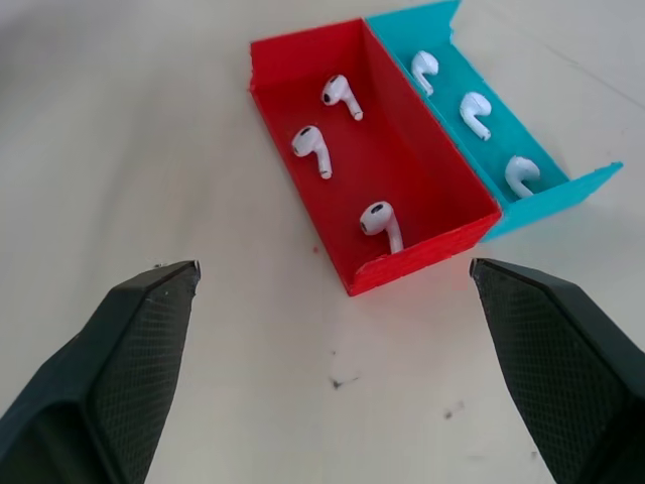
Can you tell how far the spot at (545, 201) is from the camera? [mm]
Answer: That's 238 mm.
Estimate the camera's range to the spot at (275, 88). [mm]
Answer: Looks like 310 mm.
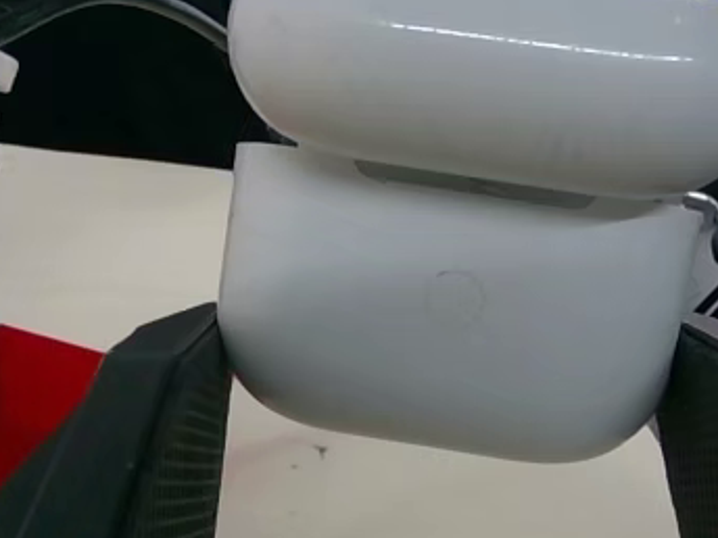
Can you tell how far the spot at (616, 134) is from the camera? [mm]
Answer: That's 76 mm.
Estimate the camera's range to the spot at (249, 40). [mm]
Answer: Looks like 78 mm.
